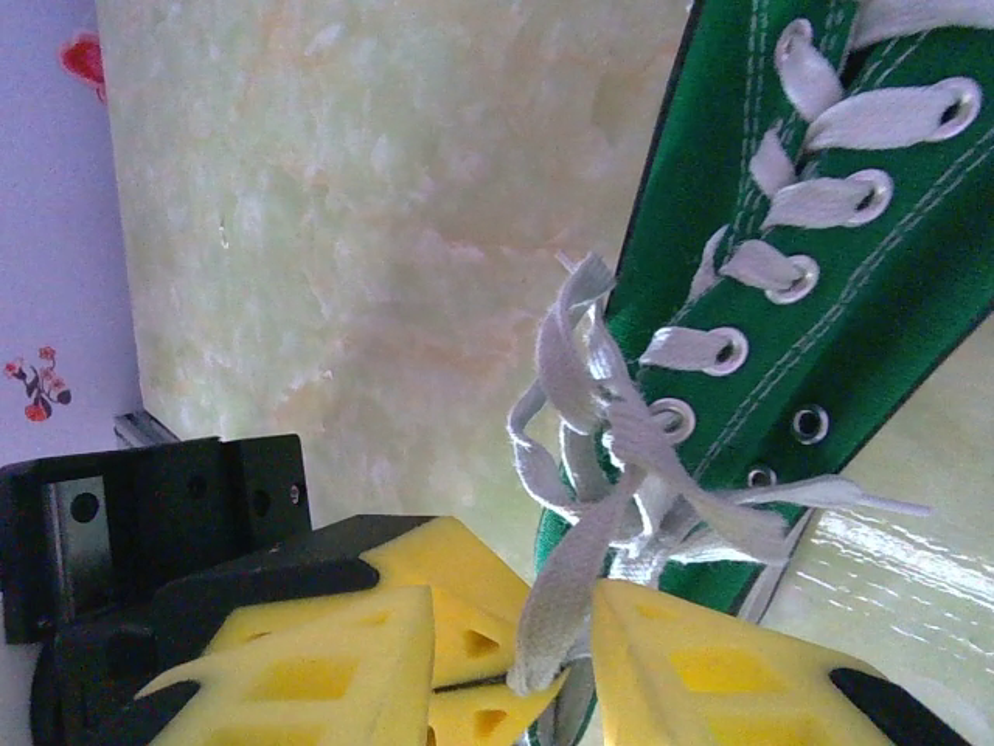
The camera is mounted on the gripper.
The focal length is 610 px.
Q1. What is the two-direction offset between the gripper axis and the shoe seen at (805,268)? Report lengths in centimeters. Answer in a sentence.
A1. Move the gripper 5.1 centimeters to the right and 4.5 centimeters up.

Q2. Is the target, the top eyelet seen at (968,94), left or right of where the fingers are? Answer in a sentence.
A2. To bring the tool in line with the top eyelet seen at (968,94), nudge it right.

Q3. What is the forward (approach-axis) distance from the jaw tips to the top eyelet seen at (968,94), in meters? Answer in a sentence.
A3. Along the tool axis, the top eyelet seen at (968,94) sits beyond the tool tip by 0.034 meters.

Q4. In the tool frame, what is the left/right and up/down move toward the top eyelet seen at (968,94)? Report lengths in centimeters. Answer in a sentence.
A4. Move the gripper 7.1 centimeters to the right and 7.3 centimeters up.

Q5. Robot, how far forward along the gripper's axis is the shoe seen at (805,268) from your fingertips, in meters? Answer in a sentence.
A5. Projected onto the approach axis, the distance from the fingertips to the shoe seen at (805,268) comes to 0.034 meters.

